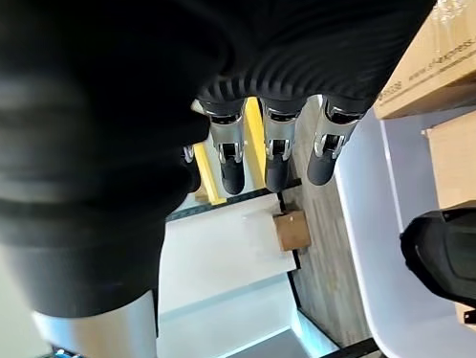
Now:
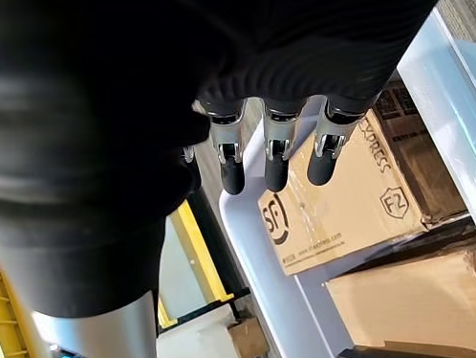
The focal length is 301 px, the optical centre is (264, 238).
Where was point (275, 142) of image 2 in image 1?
on the gripper
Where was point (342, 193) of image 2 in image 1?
out of view
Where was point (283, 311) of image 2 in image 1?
[362, 163]
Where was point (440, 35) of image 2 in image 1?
out of view
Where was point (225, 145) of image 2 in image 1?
on the gripper
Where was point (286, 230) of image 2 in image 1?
hidden
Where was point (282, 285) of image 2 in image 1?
[368, 132]
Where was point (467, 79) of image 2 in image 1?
out of view
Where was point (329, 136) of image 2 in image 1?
on the gripper
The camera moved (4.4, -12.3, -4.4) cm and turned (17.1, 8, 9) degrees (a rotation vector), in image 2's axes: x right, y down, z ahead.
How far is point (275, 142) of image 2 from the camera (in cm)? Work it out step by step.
In image 1: it moves with the camera, so can't triangulate
Estimated depth ≈ 15.4 cm
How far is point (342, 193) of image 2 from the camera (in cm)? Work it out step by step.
In image 1: out of view, so can't triangulate
Estimated depth ≈ 36.9 cm
